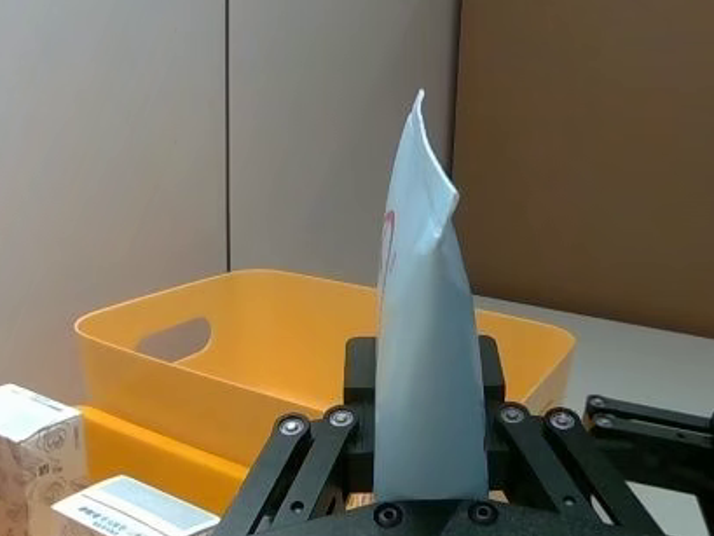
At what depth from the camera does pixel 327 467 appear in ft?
0.508

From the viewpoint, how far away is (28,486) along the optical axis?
0.346m

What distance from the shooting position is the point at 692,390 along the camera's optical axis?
0.683 m

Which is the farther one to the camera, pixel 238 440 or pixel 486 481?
pixel 238 440

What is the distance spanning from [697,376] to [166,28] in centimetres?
62.1

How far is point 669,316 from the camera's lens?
0.846 m

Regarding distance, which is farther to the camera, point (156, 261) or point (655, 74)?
point (655, 74)

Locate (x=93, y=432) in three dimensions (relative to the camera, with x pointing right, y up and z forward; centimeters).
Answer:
(-16.0, -9.9, 43.3)

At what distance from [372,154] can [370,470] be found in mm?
673

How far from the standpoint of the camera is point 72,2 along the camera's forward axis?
18.07 inches

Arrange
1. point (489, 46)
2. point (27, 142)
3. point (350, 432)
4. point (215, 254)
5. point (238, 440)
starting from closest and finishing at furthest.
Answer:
point (350, 432) → point (238, 440) → point (27, 142) → point (215, 254) → point (489, 46)

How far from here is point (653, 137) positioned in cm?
80.8

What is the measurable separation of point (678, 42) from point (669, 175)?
15.7 cm

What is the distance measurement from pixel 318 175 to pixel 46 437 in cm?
43.2

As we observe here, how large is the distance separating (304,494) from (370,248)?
2.285 ft

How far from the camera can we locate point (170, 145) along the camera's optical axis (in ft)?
1.817

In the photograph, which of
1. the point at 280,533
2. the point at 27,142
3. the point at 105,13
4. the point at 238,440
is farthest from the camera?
the point at 105,13

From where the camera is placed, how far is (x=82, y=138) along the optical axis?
19.12 inches

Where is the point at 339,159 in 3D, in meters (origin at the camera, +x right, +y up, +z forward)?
(-0.018, 0.120, 0.755)

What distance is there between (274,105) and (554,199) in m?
0.423

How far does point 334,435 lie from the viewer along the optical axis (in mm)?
162

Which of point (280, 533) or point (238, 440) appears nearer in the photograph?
point (280, 533)

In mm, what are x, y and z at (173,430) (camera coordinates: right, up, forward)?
(-106, -94, 410)
